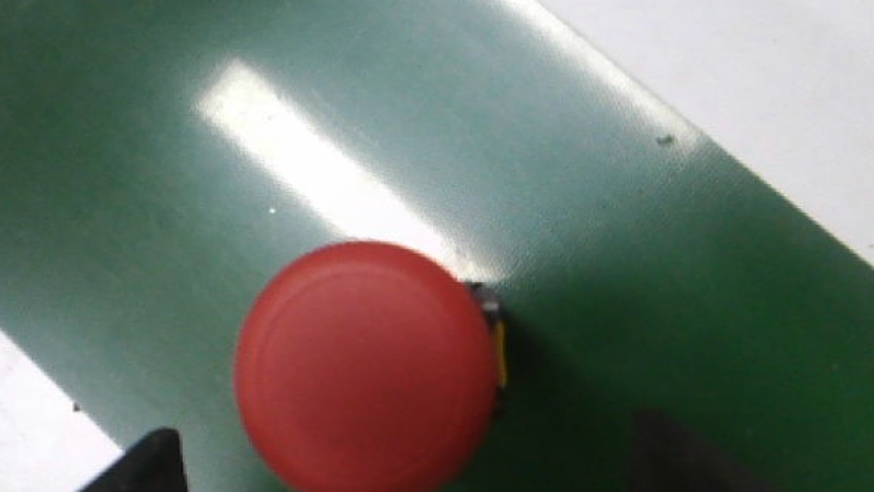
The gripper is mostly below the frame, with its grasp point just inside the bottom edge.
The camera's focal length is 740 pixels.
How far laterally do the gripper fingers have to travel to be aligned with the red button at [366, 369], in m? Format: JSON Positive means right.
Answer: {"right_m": -0.007}
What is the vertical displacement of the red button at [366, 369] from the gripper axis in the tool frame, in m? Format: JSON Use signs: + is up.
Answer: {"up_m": 0.026}
